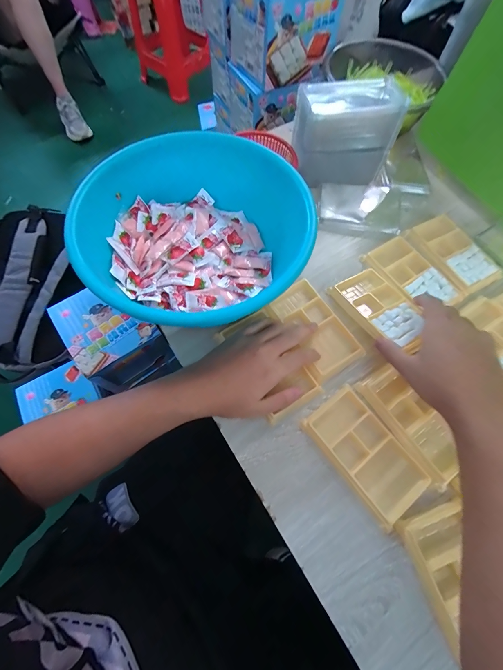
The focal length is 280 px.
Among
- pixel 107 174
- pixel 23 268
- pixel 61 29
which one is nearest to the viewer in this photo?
pixel 107 174

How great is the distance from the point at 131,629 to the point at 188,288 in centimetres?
56.4

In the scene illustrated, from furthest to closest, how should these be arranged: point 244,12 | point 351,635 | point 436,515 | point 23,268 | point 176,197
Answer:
point 23,268 → point 244,12 → point 176,197 → point 436,515 → point 351,635

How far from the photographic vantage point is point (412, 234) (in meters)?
0.45

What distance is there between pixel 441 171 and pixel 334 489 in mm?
578

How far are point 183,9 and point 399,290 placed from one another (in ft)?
5.95

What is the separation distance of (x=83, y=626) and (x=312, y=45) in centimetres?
94.7

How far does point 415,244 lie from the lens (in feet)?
1.44

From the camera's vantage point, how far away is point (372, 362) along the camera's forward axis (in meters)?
0.36

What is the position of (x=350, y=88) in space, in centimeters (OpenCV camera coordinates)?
(15.3, -38.2, 43.2)

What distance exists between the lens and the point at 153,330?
0.51m

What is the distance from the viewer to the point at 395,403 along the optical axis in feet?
1.11

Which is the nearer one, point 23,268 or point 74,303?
point 74,303

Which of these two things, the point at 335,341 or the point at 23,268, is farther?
the point at 23,268

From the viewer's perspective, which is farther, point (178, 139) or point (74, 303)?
point (74, 303)

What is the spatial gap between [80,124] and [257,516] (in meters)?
1.80

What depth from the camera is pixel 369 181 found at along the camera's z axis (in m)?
0.49

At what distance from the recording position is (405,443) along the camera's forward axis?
12.69 inches

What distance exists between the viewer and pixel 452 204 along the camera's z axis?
475 millimetres

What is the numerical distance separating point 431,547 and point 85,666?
33.6 cm

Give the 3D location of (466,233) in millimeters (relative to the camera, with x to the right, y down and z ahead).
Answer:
(348, -165, 452)

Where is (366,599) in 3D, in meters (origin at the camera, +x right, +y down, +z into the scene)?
(0.111, 0.255, 0.269)

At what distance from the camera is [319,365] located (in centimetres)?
36.8
